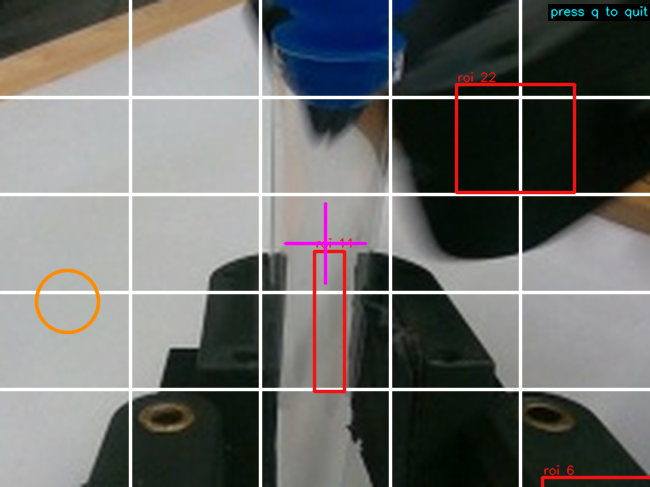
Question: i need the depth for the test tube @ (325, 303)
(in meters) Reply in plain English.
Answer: It's roughly 0.080 metres from the lens.

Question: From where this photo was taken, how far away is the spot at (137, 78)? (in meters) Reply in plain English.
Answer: I'd estimate 0.469 metres.

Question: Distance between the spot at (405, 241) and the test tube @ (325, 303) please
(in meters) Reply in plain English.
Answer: It comes to 0.273 metres.

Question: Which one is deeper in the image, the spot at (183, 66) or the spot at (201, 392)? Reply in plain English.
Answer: the spot at (183, 66)

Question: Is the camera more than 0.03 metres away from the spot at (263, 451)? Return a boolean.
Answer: true

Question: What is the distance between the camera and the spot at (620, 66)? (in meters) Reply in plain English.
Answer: About 0.068 metres from the camera.

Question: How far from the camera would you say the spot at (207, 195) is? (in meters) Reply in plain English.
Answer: Roughly 0.366 metres.

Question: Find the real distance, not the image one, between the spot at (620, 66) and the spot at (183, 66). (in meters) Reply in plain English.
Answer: Close to 0.457 metres.

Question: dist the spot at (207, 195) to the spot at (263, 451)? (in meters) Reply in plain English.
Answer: 0.300 metres

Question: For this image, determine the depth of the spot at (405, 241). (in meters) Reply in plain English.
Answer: Approximately 0.350 metres.

